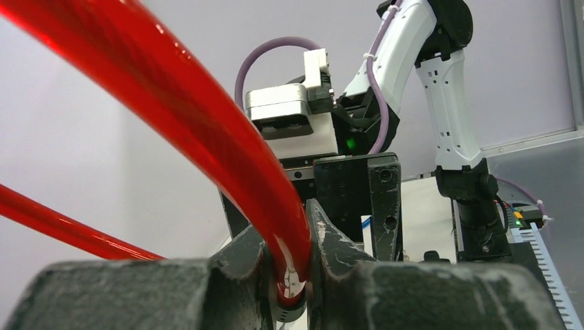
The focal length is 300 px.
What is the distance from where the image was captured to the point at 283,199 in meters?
0.079

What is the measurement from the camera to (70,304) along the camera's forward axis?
0.107 feet

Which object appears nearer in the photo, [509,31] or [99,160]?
[509,31]

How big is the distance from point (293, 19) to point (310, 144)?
68.7 cm

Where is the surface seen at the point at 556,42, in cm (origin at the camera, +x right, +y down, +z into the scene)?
(56.7, -26.9, 64.3)

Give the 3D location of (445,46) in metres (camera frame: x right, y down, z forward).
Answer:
(0.223, -0.179, 0.441)

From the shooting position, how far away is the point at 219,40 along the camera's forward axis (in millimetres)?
918

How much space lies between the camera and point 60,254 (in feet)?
2.135

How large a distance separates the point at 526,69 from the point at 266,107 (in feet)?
2.501

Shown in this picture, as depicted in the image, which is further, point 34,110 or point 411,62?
point 34,110

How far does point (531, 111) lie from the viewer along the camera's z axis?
722 millimetres

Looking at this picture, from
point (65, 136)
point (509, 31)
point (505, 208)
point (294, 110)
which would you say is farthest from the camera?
point (65, 136)

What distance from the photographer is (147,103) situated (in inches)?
2.14

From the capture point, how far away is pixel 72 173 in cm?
70.5

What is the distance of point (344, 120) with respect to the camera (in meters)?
0.314

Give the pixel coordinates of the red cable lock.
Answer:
(206,137)

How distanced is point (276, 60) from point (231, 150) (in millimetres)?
873

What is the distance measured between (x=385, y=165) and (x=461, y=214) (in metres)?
0.463
